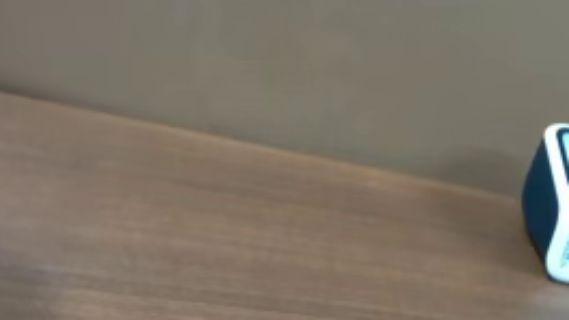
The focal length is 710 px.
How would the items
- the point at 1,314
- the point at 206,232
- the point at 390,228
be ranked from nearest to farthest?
the point at 1,314, the point at 206,232, the point at 390,228

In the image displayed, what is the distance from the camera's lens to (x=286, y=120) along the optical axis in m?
0.631

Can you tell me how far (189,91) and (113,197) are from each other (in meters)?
0.157

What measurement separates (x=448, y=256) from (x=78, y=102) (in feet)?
1.113

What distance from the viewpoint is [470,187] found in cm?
64.9

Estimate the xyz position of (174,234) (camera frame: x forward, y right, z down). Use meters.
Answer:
(0.468, -0.070, 0.050)

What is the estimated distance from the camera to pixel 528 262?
0.527 m

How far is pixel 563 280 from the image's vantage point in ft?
1.655

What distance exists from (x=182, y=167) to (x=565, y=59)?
33.7cm

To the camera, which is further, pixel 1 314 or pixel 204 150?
pixel 204 150

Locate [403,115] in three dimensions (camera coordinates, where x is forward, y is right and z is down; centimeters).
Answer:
(62.5, 10.7, -3.9)

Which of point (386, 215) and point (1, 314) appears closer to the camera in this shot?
point (1, 314)

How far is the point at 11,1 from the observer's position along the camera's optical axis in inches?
23.64

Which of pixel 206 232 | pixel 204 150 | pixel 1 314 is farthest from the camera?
pixel 204 150

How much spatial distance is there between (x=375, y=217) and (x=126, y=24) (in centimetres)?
25.5

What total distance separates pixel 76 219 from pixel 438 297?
0.239 meters

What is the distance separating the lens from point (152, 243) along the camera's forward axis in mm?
453

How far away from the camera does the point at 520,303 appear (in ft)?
1.536

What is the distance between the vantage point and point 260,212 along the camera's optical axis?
51.4 cm

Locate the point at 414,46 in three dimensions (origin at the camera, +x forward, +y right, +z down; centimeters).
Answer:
(60.0, 11.1, -9.5)

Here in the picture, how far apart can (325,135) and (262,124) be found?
56mm

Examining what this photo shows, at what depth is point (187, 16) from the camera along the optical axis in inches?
23.59

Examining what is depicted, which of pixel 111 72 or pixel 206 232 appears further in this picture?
pixel 111 72
